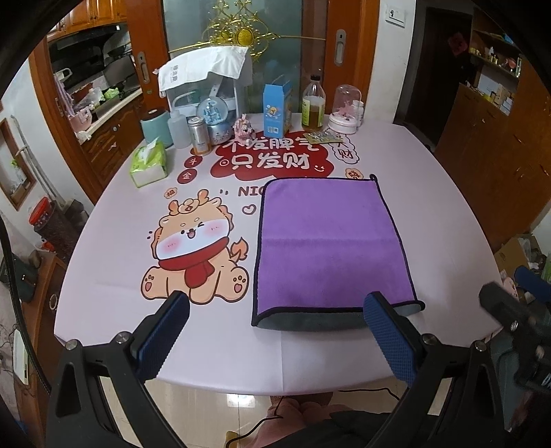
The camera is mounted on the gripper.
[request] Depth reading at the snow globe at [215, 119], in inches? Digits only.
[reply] 21.9
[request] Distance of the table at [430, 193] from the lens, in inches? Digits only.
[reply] 19.1
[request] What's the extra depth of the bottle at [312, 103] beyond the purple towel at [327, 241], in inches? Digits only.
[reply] 6.8
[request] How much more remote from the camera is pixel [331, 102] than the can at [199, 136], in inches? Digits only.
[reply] 8.2
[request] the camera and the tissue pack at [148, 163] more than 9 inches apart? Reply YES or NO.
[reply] YES
